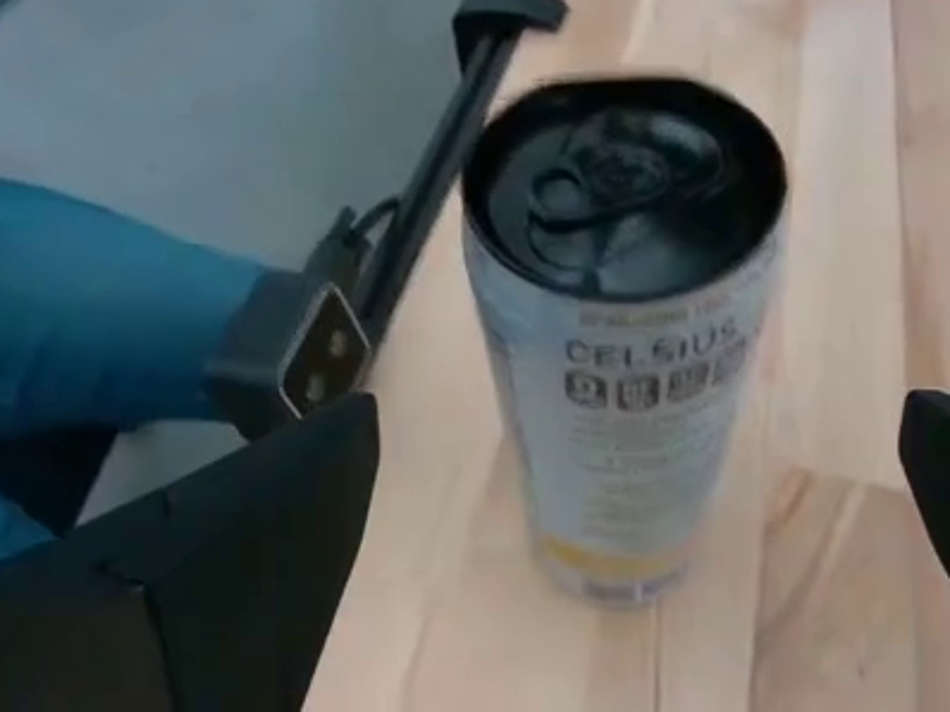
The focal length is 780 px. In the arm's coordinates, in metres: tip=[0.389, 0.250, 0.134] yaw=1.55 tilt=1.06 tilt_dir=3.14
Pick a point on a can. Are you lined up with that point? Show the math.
Can: pixel (626, 182)
Where the gripper would land if it went straight down: (631, 678)
Offset right in the picture ~ -0.002 m
Offset up in the picture ~ 0.042 m
Picture right, in the arm's axes = (cos(yaw), sin(yaw)) = (cos(1.55), sin(1.55)) = (0.021, 1.000)
Picture up, in the arm's axes = (-sin(yaw), cos(yaw)) = (-1.000, 0.021)
Move = offset right * picture right + offset up * picture up = -0.002 * (0.021, 1.000) + 0.042 * (-1.000, 0.021) = (-0.042, -0.001) m
New position = tip + move = (0.389, 0.250) + (-0.042, -0.001) = (0.347, 0.249) m
Distance to move = sqrt((-0.042)**2 + (-0.001)**2) = 0.042 m
Lined up (within 0.02 m)? 0.042 >= 0.02, so no
